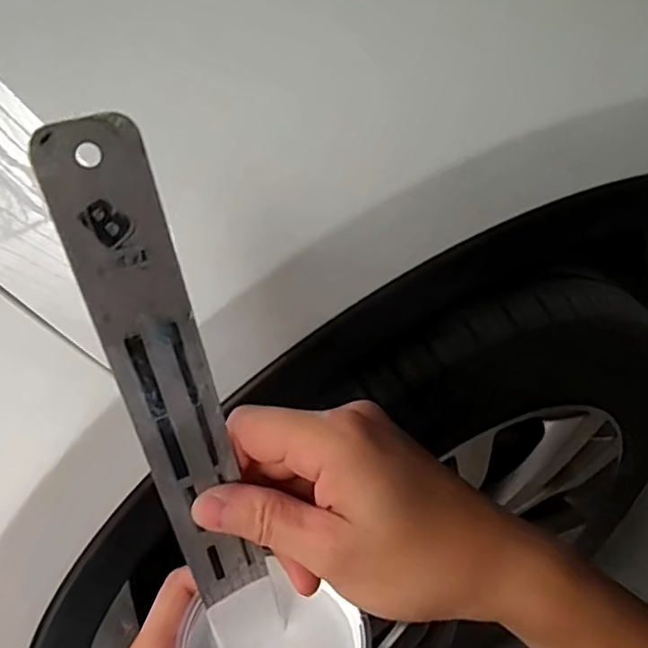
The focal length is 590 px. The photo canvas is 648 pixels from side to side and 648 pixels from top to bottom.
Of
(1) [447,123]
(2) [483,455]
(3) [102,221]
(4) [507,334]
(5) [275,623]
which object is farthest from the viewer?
(1) [447,123]

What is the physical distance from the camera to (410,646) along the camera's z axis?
767 mm

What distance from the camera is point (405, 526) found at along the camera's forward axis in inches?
8.28

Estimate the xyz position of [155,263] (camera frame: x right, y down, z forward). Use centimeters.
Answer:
(-5.4, -1.9, 18.7)

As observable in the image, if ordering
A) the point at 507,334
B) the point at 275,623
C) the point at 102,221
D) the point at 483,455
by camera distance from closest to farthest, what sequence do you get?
the point at 102,221 < the point at 275,623 < the point at 507,334 < the point at 483,455

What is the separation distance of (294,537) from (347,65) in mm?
499

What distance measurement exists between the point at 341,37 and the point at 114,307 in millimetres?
474

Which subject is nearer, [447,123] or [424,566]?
[424,566]

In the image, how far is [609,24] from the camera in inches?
22.73

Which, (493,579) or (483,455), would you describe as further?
(483,455)

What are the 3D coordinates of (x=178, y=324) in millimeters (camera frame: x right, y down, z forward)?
(-49, 0, 199)

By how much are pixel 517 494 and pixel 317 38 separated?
53.4 cm

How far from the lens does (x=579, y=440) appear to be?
650 millimetres

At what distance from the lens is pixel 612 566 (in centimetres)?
112.4

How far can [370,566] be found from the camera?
0.210 m

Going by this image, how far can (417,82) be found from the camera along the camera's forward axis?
60.4cm

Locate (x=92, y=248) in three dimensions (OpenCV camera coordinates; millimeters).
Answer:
(-69, -23, 175)

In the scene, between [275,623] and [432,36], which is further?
[432,36]

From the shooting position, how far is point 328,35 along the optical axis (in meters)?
0.567

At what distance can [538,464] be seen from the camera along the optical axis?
26.01 inches

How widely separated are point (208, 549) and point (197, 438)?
0.057 meters

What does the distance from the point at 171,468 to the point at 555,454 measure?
0.543 metres

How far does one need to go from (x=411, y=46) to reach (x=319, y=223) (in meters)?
0.203
